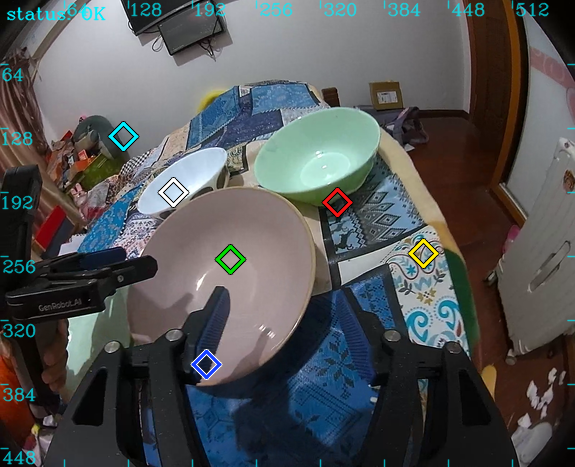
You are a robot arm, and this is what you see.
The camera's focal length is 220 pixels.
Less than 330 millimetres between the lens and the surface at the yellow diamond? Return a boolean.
True
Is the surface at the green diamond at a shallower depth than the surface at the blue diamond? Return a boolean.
False
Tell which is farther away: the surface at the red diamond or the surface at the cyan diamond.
The surface at the cyan diamond.
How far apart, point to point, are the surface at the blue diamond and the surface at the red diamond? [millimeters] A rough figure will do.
186 millimetres.
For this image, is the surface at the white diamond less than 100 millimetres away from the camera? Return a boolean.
False
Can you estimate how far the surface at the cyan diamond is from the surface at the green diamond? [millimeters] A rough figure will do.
1912 millimetres.
